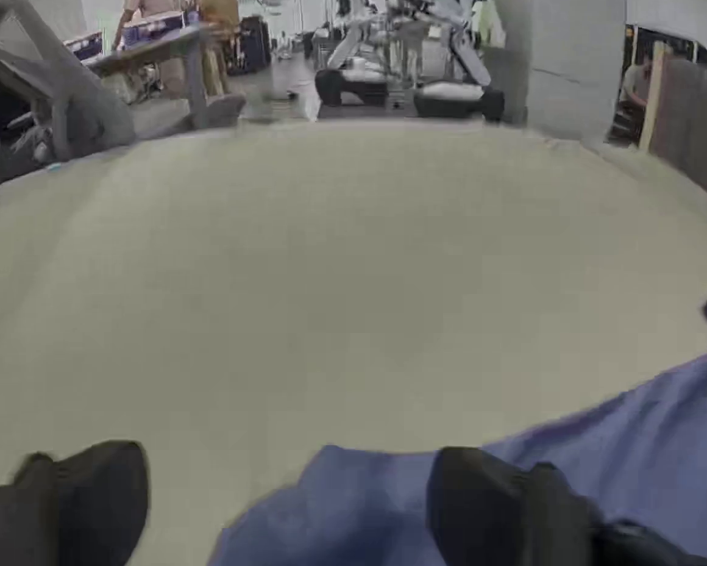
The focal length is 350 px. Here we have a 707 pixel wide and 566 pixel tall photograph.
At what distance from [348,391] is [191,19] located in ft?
5.476

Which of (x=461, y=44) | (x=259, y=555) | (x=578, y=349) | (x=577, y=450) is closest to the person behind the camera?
(x=259, y=555)

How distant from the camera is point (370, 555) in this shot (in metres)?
0.120

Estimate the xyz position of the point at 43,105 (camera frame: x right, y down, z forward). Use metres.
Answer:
(-0.780, -0.491, 0.576)

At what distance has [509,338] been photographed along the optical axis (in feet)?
0.736

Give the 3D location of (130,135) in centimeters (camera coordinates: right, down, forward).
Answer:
(-54.3, -38.5, 69.7)

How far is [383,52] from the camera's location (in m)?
3.084

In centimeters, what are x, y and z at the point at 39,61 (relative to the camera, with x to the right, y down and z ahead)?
(-69.7, -54.4, 46.5)

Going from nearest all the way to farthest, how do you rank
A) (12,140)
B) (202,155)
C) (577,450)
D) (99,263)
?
(577,450)
(99,263)
(202,155)
(12,140)

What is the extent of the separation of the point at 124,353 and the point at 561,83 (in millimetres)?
3345

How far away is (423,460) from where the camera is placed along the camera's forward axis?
0.513 feet

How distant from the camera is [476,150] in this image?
0.558 metres

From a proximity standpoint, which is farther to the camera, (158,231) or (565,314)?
(158,231)

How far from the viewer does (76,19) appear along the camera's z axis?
11.366ft

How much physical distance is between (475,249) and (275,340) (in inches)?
7.80

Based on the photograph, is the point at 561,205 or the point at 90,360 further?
the point at 561,205

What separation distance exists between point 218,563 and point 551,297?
285 mm

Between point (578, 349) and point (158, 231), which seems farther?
point (158, 231)

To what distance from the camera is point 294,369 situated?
19.8 centimetres

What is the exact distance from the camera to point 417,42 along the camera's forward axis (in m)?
2.861

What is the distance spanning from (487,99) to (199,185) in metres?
2.610

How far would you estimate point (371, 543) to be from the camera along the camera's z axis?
12.4cm

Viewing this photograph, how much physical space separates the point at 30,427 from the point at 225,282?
0.598 feet
